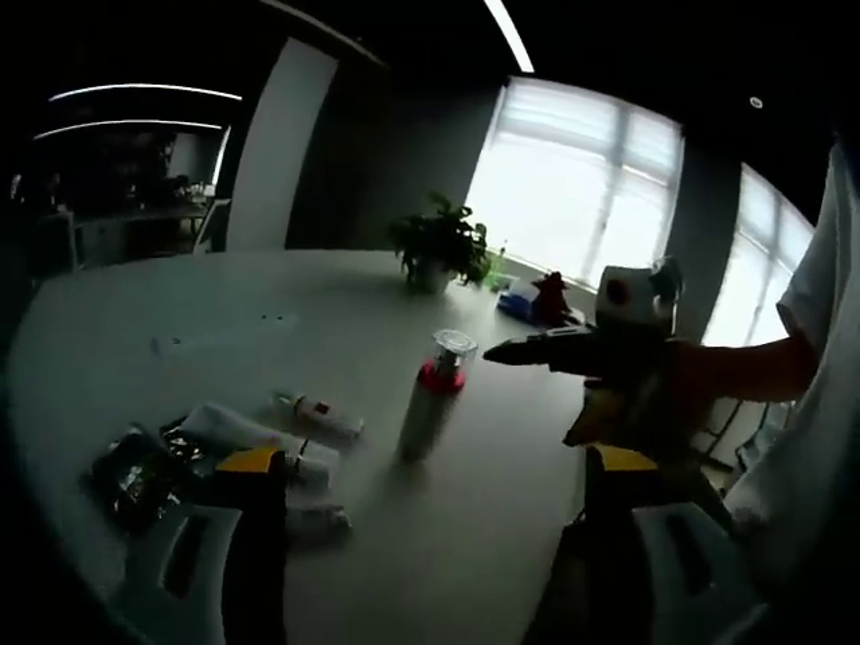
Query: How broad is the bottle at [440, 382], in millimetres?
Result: 38 mm.
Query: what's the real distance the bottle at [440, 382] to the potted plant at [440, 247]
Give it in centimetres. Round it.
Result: 75 cm.
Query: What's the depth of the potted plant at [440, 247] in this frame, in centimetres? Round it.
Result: 94 cm.
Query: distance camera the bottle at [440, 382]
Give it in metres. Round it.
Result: 0.25 m.
